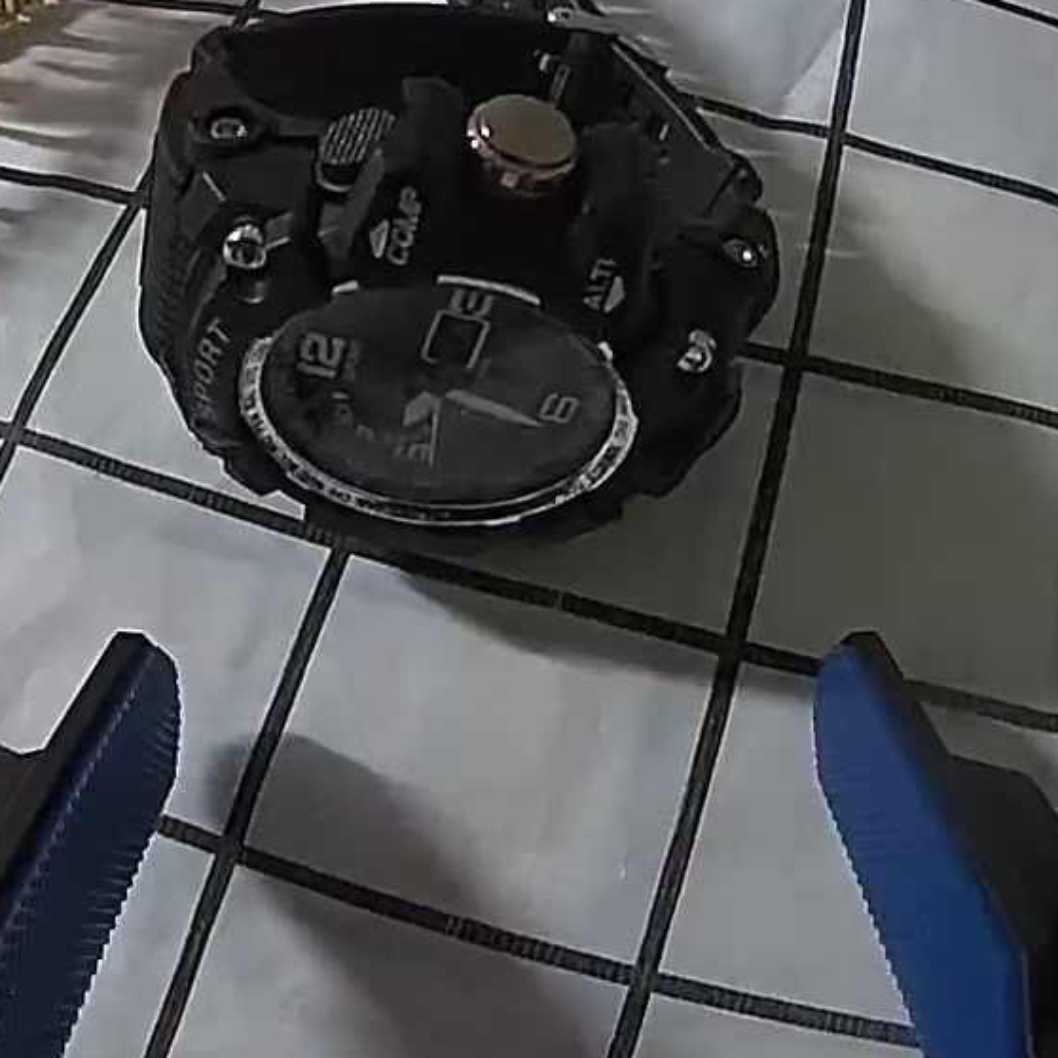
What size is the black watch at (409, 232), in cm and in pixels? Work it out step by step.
Real span ~ 6.6 cm
Endpoints: (220, 26), (647, 492)
Apparent span = sqrt((647 - 220)**2 + (492 - 26)**2) = 632 px
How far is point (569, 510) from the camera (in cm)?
12.2
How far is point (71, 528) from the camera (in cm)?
13.7
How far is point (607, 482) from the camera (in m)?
0.12
